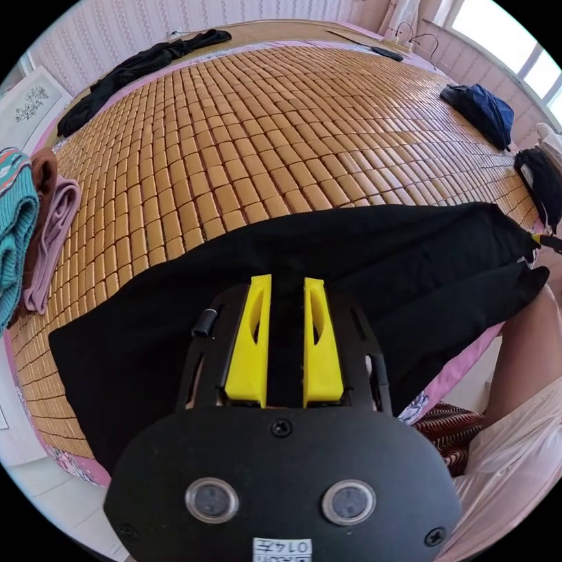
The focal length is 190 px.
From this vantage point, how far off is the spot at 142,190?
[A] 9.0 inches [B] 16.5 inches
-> A
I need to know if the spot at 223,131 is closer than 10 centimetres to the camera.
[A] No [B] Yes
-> A
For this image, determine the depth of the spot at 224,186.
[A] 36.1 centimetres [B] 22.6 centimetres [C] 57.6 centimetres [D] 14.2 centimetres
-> B
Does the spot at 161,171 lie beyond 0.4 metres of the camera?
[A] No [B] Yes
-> A
